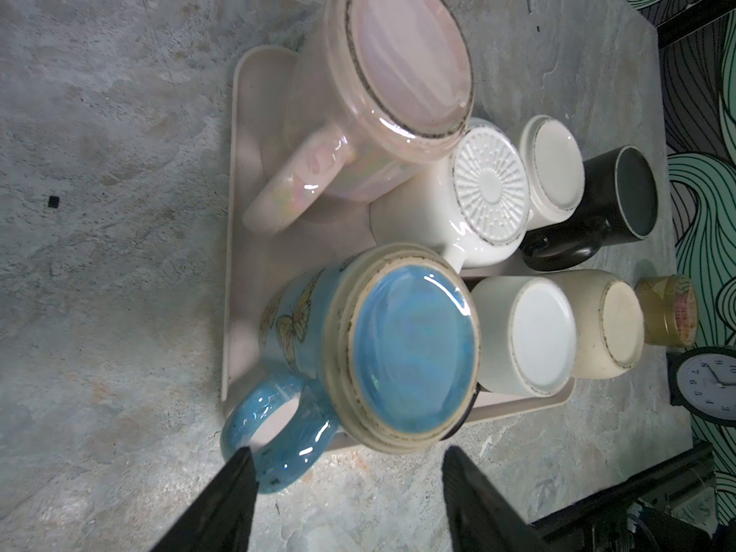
<question>What distance separates the point at (623, 77) from the camera?
a) 31.1 cm
b) 18.0 cm
c) 53.9 cm
d) 10.4 cm</question>
<answer>c) 53.9 cm</answer>
<question>From the camera, how far is the blue butterfly mug at (409, 348)?
a) 12.0 cm
b) 46.0 cm
c) 6.1 cm
d) 23.5 cm</question>
<answer>a) 12.0 cm</answer>
<question>i need the depth for the point at (203, 139)
a) 20.1 cm
b) 9.9 cm
c) 4.8 cm</question>
<answer>a) 20.1 cm</answer>
<question>Which sits in front relative to the camera, the point at (596, 502) or the point at (511, 444)?
a) the point at (511, 444)
b) the point at (596, 502)</question>
<answer>a) the point at (511, 444)</answer>
<question>Work out how far the point at (89, 100) is from the camera's viewpoint.
a) 9.0 cm
b) 33.1 cm
c) 17.2 cm
d) 4.7 cm</question>
<answer>c) 17.2 cm</answer>
<question>Please report the distance between the lens and the point at (184, 404).
a) 18.0 cm
b) 36.6 cm</question>
<answer>a) 18.0 cm</answer>
